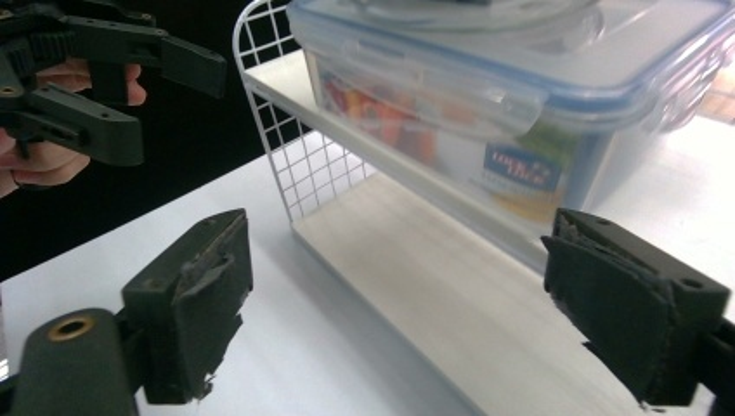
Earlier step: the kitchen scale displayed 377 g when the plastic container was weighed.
Determine whether pixel x=702, y=23 or pixel x=546, y=300 is closer to the camera. pixel x=702, y=23
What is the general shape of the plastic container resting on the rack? Rectangular, box-like
Pixel x=191, y=292 or the container located at x=484, y=96: which one is farther away from the camera? container located at x=484, y=96
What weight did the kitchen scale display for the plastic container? 377 g
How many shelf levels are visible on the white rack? There are two shelf levels visible.
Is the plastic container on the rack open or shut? Shut
